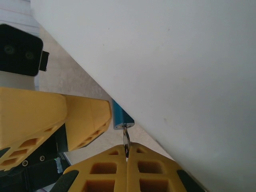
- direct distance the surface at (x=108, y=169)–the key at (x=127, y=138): 2 centimeters
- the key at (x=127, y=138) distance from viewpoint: 9 centimeters
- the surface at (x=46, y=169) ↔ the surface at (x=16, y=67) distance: 28 centimeters
